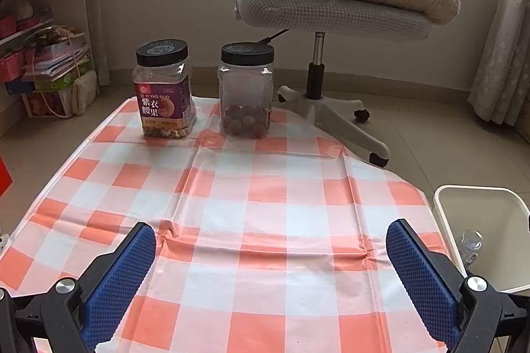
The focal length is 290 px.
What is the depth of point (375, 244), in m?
0.336
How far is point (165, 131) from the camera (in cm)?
51.1
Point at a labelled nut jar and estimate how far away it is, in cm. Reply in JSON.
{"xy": [247, 84], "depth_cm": 47.5}
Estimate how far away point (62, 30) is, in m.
0.953
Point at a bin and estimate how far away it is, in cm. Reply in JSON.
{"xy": [503, 210], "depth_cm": 41.9}
